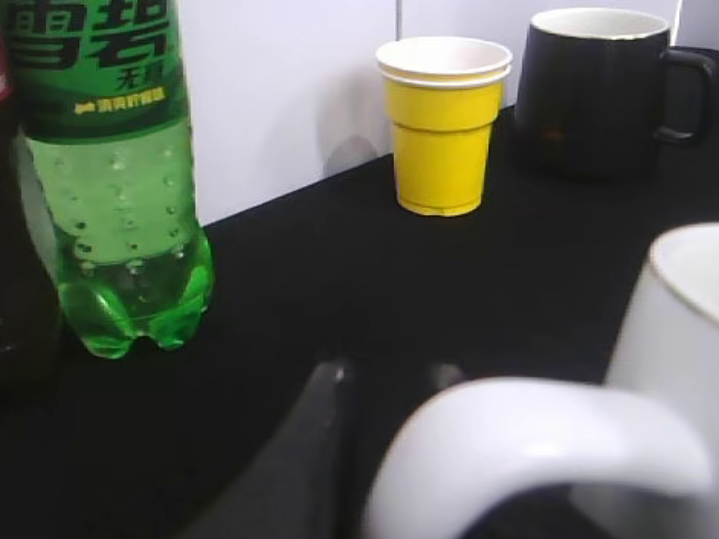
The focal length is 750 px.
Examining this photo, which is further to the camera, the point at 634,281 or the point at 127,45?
the point at 634,281

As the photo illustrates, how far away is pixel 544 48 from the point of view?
428 mm

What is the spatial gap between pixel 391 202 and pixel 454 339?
135 mm

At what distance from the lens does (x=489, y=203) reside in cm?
41.9

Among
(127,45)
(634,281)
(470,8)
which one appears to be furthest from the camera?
(470,8)

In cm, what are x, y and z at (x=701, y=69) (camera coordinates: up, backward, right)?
(11.1, -41.1, 19.0)

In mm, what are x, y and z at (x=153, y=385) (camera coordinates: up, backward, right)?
(-43, -288, -77)

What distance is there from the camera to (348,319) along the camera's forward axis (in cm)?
32.2

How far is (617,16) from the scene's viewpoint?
18.44 inches

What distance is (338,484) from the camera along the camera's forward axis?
9.1 cm

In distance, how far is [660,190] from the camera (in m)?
0.43

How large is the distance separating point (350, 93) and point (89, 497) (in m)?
0.28

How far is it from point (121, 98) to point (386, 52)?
18.4cm

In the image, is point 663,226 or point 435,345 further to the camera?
point 663,226

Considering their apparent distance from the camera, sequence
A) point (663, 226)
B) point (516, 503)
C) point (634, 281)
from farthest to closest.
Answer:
point (663, 226) → point (634, 281) → point (516, 503)

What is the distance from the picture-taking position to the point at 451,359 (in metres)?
0.30

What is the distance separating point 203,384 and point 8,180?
10.0 centimetres

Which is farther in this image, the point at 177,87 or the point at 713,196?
the point at 713,196

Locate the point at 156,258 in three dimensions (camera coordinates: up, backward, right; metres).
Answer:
(0.004, -0.289, -0.078)

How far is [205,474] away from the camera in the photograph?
0.25 metres

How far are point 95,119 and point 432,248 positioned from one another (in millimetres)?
180

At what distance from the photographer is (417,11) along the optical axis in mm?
464

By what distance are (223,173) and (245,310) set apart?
0.328 ft
